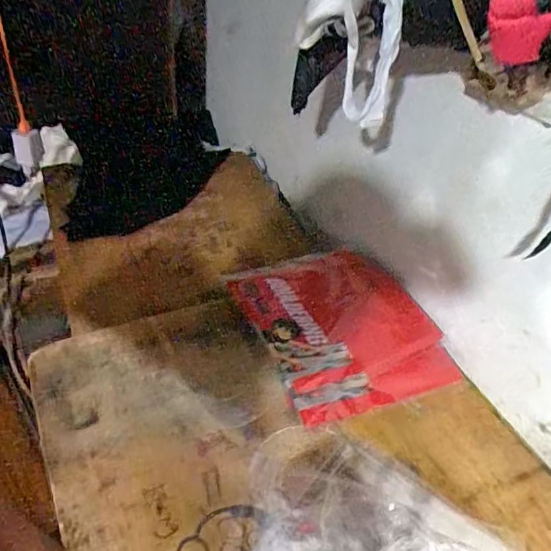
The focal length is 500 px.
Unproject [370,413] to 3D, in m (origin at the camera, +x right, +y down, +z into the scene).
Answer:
(0.135, 0.197, 0.711)

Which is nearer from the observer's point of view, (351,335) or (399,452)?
(399,452)

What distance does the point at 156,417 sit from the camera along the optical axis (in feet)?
2.19

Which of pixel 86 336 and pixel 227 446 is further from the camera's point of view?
pixel 86 336

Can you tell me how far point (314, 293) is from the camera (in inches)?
32.79

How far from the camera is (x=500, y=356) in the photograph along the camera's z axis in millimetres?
734

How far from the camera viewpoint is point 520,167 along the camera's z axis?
0.64 meters

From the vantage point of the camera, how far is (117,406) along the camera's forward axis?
2.189 ft

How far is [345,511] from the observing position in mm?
611

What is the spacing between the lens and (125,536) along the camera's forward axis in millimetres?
552

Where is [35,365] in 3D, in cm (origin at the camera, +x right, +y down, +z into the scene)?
(-33.0, 12.3, 68.7)

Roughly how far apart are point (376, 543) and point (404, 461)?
12.1cm

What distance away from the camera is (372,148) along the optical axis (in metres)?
0.89

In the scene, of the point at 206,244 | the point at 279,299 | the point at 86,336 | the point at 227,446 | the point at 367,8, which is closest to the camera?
the point at 367,8

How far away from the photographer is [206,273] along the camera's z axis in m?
0.91

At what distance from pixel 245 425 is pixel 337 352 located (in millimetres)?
176

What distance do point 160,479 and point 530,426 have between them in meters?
0.52

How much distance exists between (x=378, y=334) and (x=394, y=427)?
147mm

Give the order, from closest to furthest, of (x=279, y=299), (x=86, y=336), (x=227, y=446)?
1. (x=227, y=446)
2. (x=86, y=336)
3. (x=279, y=299)

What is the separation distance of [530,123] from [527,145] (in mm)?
27

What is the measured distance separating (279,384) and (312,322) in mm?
125

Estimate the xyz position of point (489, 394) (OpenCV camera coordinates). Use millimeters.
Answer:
(328, 182, 766)

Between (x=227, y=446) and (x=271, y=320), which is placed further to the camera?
(x=271, y=320)
